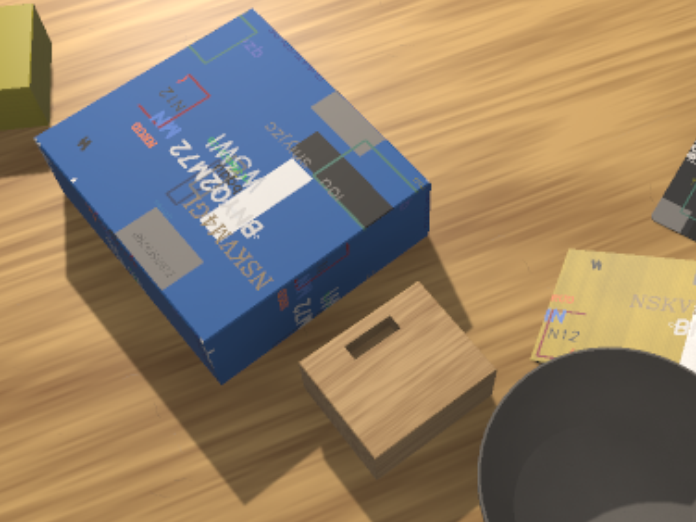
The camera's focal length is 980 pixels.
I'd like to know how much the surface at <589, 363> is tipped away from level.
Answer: 80 degrees
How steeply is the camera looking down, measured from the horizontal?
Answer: 60 degrees
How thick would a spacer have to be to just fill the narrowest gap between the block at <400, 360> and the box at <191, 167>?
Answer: 3 centimeters
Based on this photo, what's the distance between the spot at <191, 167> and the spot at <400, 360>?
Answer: 14 centimeters
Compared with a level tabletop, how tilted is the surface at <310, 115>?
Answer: 0 degrees
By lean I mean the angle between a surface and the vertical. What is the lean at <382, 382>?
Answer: 90 degrees
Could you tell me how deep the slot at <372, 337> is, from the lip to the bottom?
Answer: 1 centimeter
